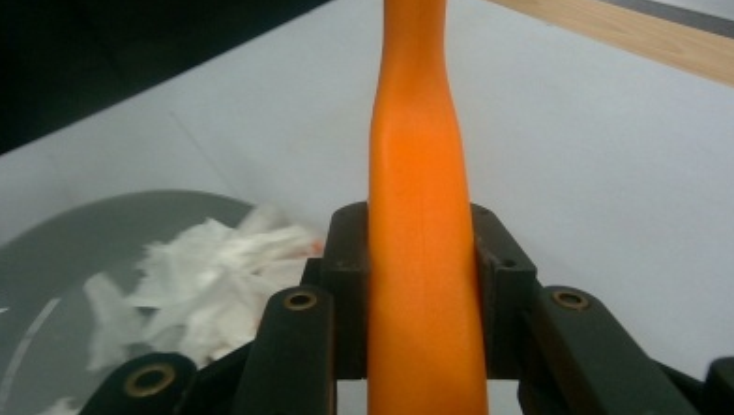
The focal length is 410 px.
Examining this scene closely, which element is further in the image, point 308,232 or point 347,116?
point 347,116

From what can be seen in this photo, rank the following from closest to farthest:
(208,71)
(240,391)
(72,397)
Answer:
(240,391)
(72,397)
(208,71)

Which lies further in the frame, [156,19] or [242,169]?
[156,19]

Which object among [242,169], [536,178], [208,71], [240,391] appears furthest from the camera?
[208,71]

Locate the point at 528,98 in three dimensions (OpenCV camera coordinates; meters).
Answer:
(0.115, -0.078, 0.287)

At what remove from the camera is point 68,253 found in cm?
25.3

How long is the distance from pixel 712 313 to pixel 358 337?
0.188 meters

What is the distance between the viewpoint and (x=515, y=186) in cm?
24.0

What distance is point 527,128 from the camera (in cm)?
26.9

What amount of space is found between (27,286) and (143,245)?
0.224 ft

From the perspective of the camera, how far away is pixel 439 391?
0.072 metres

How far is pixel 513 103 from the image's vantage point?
285mm

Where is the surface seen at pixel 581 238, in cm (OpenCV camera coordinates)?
(11.3, 1.6, 21.2)

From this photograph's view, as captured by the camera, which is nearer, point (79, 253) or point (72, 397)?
point (72, 397)

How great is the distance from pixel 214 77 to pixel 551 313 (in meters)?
0.357

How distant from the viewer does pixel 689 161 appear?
0.768 feet

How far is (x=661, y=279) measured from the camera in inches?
7.55

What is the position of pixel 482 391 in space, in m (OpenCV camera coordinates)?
(0.021, 0.034, 0.073)

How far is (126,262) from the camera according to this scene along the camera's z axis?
0.242 meters

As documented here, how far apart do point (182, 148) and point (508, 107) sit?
0.779 feet

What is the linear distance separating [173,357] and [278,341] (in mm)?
16

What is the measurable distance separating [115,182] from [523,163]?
0.910ft

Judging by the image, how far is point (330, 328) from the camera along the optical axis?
6.5cm
